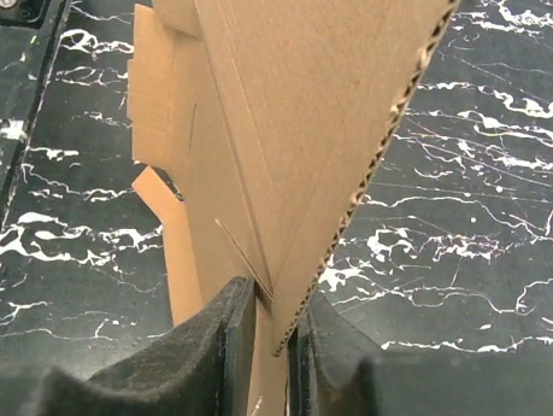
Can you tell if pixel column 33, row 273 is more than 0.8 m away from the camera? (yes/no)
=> No
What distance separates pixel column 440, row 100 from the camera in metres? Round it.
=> 0.50
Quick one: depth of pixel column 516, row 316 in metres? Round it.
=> 0.40
